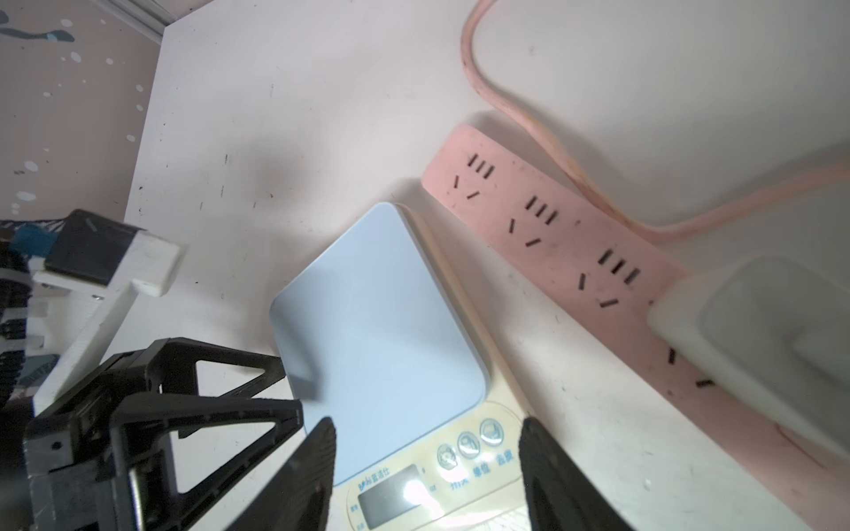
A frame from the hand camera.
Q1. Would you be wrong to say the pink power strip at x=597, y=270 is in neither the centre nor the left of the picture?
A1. no

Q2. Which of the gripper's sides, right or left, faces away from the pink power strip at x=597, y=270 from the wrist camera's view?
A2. left

